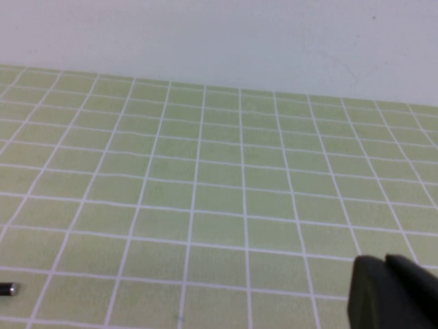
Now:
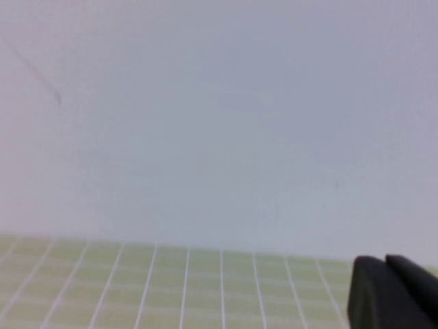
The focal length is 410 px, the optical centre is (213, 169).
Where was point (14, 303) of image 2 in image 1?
[16, 107]
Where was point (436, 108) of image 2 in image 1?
out of view
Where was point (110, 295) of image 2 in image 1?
[116, 105]
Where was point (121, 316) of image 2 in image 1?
[128, 125]
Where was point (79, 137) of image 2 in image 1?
out of view
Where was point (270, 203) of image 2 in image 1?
[291, 13]
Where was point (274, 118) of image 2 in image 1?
out of view
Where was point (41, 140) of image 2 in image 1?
out of view
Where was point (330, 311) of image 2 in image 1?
[341, 129]
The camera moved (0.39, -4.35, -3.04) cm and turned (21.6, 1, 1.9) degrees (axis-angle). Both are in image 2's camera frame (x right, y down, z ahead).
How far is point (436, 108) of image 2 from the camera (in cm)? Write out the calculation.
In image 1: out of view, so can't triangulate
Estimated depth ≈ 57.2 cm
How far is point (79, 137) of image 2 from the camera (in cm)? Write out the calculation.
In image 1: out of view, so can't triangulate
Estimated depth ≈ 59.0 cm
